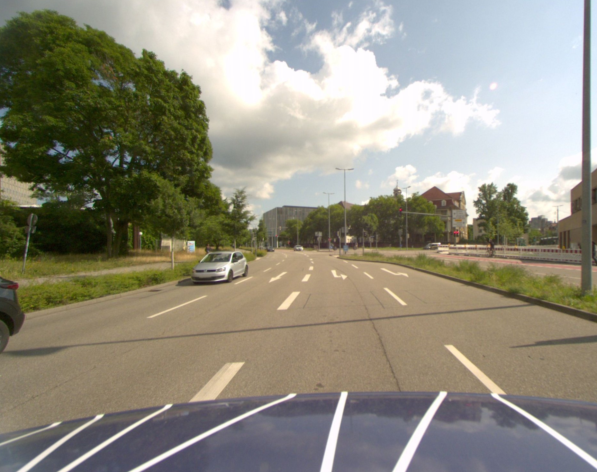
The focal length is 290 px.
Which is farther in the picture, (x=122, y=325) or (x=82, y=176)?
(x=82, y=176)

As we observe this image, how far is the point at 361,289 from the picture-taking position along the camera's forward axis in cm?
1053

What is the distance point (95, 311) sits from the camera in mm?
9463

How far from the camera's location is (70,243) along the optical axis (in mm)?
33610

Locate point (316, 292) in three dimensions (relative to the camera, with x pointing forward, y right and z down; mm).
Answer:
(10575, 718, 2049)

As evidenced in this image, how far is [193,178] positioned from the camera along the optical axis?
26.7m

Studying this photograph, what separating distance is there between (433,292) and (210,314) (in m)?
6.79

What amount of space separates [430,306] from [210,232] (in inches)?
2323

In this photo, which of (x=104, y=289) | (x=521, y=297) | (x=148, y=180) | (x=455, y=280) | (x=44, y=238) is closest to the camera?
(x=521, y=297)

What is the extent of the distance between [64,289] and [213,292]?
13.9 feet

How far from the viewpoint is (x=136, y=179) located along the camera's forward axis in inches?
989

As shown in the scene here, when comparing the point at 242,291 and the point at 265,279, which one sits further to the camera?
the point at 265,279

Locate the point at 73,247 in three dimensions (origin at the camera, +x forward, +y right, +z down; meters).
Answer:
(33.94, -22.30, 1.27)

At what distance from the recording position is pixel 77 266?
2080 cm

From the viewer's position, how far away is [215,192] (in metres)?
30.0

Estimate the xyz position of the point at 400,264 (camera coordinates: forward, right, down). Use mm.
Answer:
(19584, 7236, 2018)

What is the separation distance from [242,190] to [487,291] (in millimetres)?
22985

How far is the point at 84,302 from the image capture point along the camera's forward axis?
9968 mm

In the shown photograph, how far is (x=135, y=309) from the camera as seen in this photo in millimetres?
9438

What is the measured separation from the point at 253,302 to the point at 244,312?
47.6 inches

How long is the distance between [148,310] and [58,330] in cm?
211

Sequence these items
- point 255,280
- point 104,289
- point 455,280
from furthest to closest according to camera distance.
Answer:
point 255,280 → point 104,289 → point 455,280
